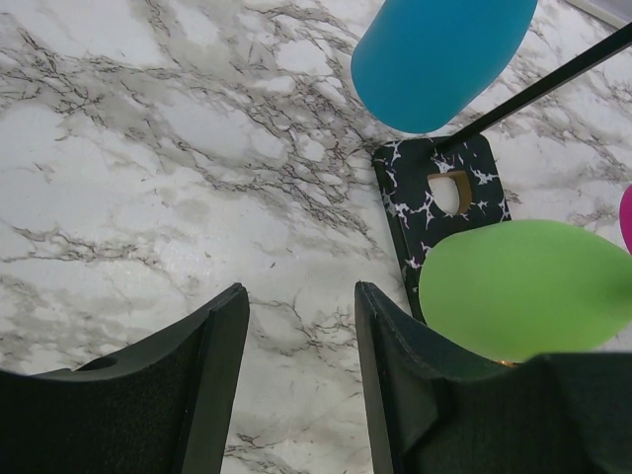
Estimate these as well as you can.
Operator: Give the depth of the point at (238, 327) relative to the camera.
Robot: 129 mm
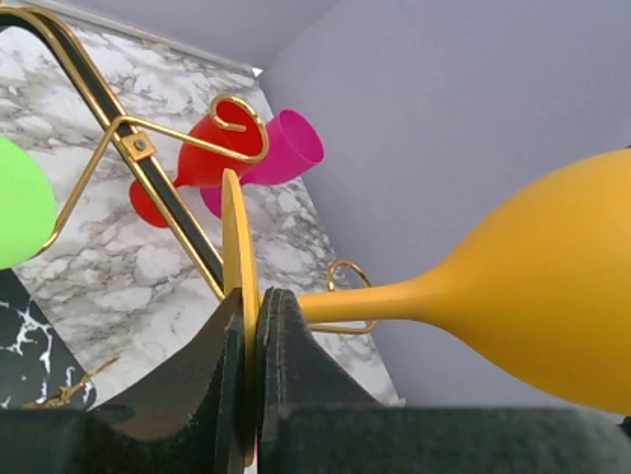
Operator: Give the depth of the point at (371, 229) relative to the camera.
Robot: 1016 mm
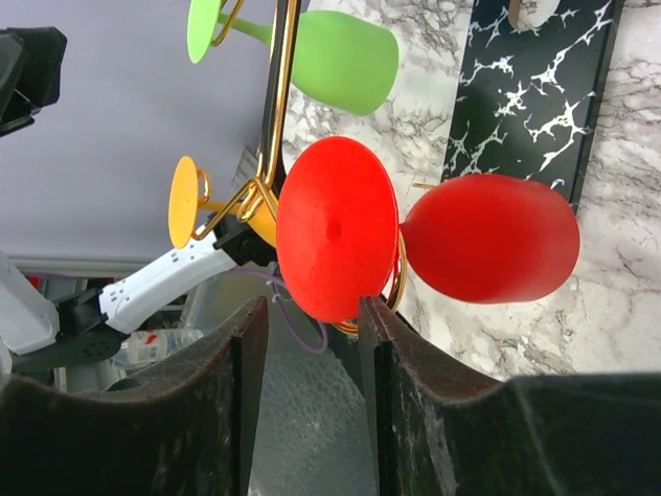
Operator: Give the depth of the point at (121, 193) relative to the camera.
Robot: 779 mm
